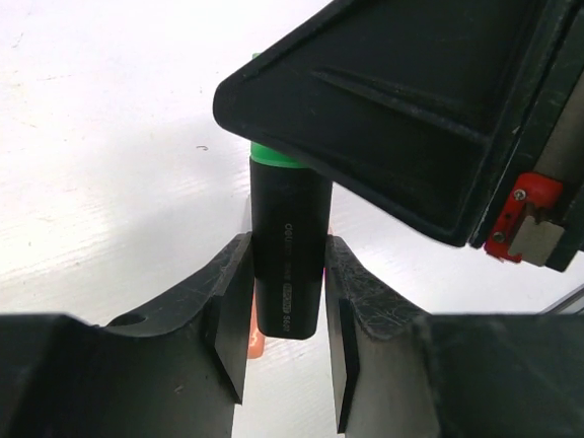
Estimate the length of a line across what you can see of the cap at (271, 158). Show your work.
Physical size ≈ 1.7 cm
Opposite edges: (251, 150), (300, 169)
Apparent size = √((300 - 251)² + (169 - 150)²) = 53 px
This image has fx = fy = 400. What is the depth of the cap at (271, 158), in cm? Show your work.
Distance = focal length · physical size / apparent size = 400 · 1.7 / 53 = 12.8 cm
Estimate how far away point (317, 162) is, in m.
0.10
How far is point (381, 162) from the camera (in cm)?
9.7
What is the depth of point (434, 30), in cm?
8.4
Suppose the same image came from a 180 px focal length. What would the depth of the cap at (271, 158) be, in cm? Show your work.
Distance = focal length · physical size / apparent size = 180 · 1.7 / 53 = 5.8 cm
